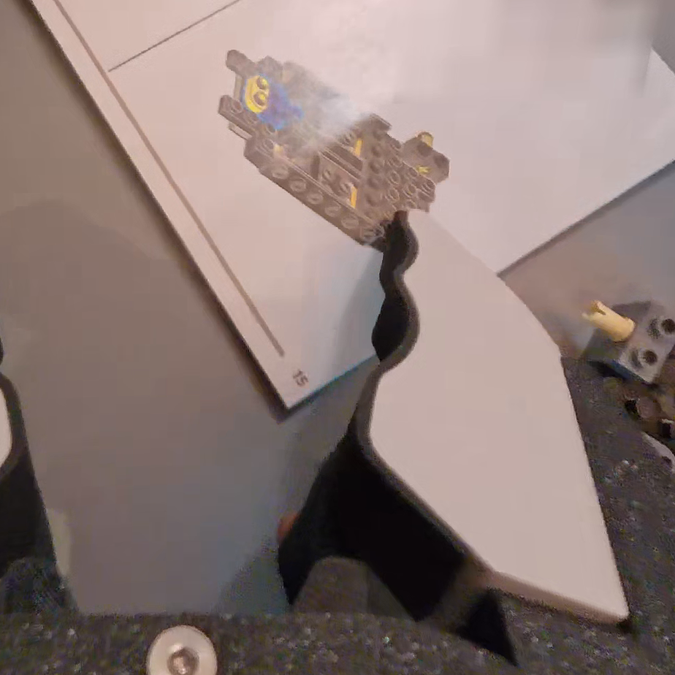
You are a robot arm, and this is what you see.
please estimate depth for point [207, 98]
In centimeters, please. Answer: 14.0 cm.
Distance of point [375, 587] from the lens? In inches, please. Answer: It's roughly 3.7 in from the lens.
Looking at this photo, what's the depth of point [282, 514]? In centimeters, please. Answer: I'd say 14.0 cm.
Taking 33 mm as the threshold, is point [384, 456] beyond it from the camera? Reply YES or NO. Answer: YES.
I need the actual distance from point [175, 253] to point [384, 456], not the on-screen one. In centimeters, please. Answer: About 8.2 cm apart.
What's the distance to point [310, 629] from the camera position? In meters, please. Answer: Close to 0.057 m.
